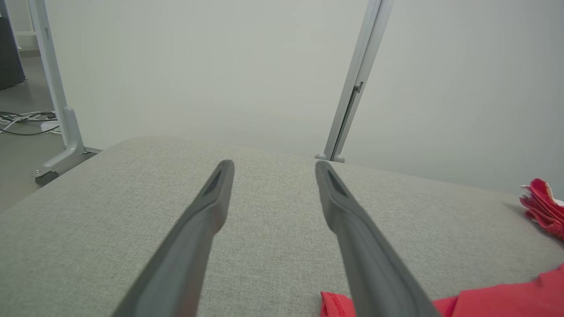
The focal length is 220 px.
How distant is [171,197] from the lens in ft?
0.977

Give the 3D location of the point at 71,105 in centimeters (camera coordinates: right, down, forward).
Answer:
(-88.5, -19.0, 87.3)

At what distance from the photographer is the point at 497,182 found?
2.612 feet

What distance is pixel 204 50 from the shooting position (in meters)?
0.688

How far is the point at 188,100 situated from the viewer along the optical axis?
2.533 ft

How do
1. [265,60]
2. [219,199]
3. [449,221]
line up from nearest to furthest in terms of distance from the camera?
[219,199]
[449,221]
[265,60]

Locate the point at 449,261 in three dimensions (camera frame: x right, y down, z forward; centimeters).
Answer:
(21.5, 14.2, 26.7)

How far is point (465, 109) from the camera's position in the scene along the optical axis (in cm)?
69.8

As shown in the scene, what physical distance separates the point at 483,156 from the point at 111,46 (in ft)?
4.502

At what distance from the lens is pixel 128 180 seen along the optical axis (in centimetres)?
32.3

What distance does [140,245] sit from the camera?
0.228 meters

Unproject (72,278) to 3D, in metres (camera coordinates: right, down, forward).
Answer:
(-0.195, 0.119, 0.190)

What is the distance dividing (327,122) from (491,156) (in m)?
0.615

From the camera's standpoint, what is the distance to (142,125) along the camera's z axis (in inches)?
33.24

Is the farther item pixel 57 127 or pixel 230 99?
pixel 57 127

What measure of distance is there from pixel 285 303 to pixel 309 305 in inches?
0.93

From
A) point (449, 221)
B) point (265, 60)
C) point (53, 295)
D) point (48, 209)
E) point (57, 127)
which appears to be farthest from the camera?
point (57, 127)

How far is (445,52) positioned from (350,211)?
79.5cm

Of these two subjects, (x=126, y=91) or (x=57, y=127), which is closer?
(x=126, y=91)

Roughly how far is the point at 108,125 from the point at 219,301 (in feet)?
3.208

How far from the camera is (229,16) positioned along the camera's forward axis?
2.088 feet

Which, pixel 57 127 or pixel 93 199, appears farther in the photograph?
pixel 57 127

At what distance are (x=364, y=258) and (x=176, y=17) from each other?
81.3cm
